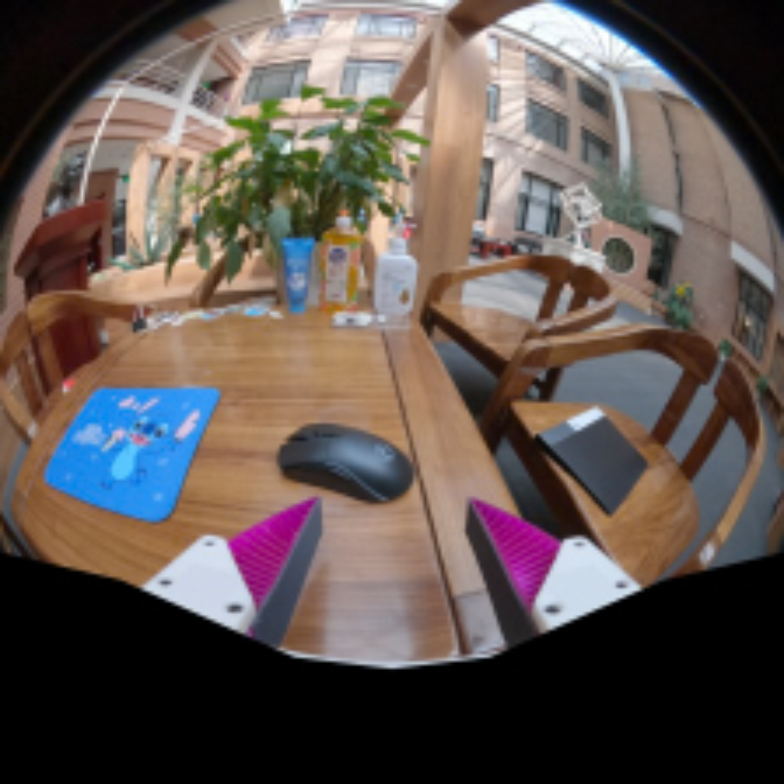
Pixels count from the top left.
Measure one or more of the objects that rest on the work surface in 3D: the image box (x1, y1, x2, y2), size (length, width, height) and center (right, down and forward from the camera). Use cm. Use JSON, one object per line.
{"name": "black computer mouse", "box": [276, 424, 413, 504], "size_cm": [11.6, 4.9, 3.5], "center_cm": [-4.0, 6.2, 26.0]}

